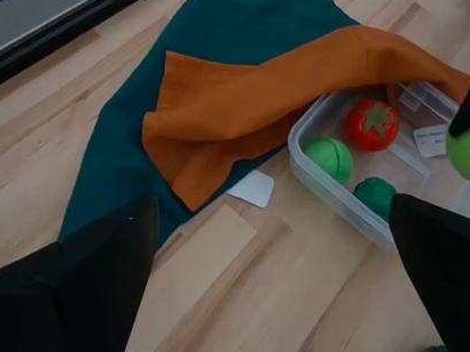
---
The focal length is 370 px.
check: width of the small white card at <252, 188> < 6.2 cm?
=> Yes.
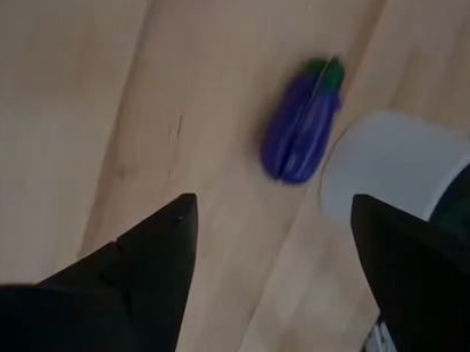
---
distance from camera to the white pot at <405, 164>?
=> 21.5 cm.
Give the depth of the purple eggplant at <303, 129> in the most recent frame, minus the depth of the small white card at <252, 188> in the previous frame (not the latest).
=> -18.3 cm.
